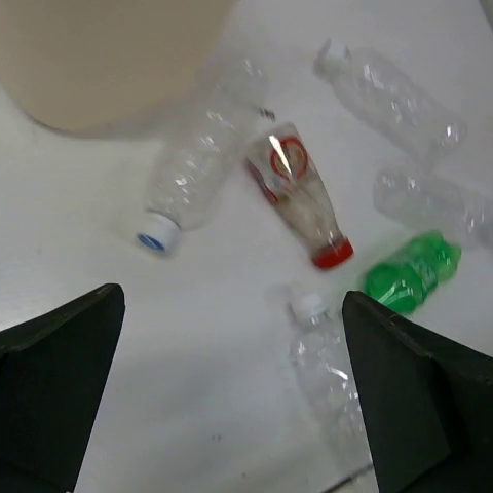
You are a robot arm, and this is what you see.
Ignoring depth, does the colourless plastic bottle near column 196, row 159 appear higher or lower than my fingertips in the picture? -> Higher
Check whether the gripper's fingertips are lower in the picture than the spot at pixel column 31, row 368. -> No
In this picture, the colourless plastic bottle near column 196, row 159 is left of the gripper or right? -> Left
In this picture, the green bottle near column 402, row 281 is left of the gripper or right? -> Right
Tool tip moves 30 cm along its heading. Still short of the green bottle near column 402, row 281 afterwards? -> No
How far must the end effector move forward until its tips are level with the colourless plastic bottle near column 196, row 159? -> Around 9.6 in
